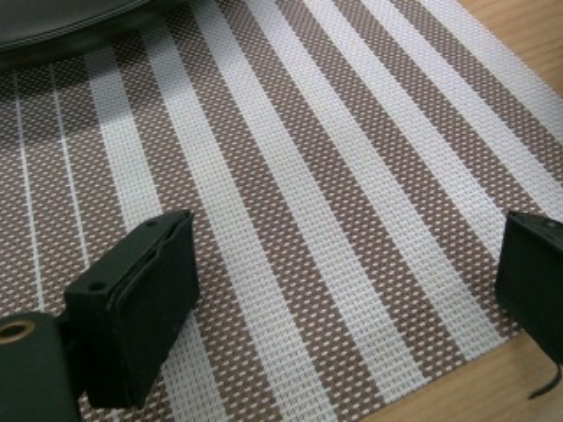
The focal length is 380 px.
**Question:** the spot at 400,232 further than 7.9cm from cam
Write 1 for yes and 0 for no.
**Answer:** 1

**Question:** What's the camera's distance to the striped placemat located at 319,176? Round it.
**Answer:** 12cm.

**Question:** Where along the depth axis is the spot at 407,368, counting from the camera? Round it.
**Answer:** 9cm.

